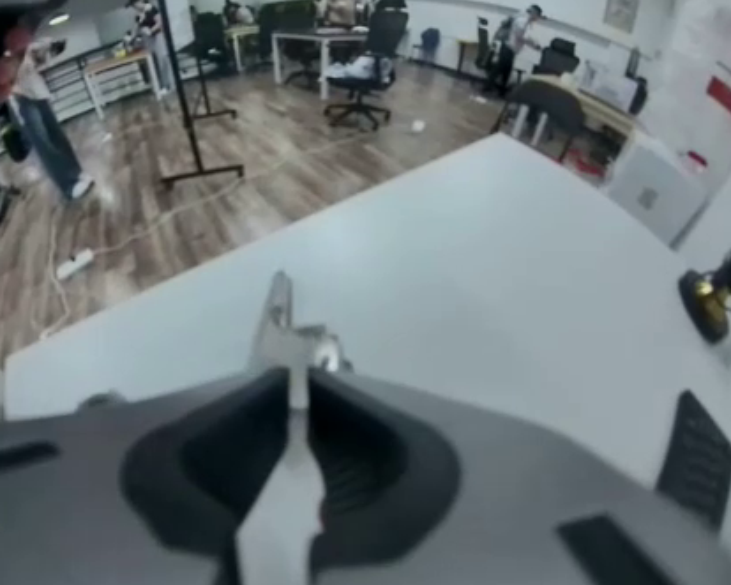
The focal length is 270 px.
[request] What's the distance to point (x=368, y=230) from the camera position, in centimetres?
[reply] 29.2 centimetres
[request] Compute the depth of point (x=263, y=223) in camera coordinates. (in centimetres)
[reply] 131.5 centimetres
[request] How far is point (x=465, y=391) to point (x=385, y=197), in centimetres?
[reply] 23.7 centimetres
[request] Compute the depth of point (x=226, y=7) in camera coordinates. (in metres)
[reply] 2.570 metres
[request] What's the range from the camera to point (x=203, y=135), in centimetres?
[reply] 181.6 centimetres
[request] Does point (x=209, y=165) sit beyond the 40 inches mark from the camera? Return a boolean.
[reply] true
